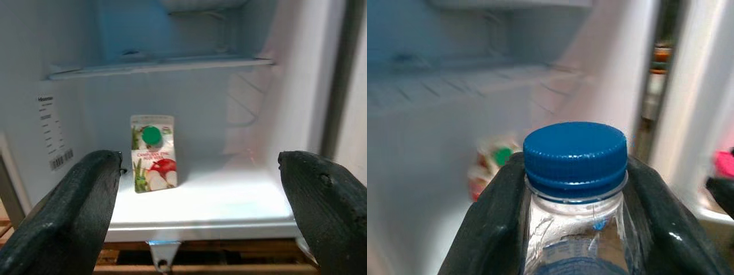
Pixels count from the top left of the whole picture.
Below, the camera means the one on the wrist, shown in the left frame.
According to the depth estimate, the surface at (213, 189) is 359 millimetres from the camera.
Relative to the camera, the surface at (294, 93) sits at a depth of 276 millimetres.
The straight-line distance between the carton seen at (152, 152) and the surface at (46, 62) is 205 millimetres.
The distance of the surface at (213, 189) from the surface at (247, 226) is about 80 millimetres.
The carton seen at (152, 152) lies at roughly 358 millimetres from the camera.
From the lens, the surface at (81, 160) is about 81 millimetres away.
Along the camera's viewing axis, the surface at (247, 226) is 295 millimetres out.
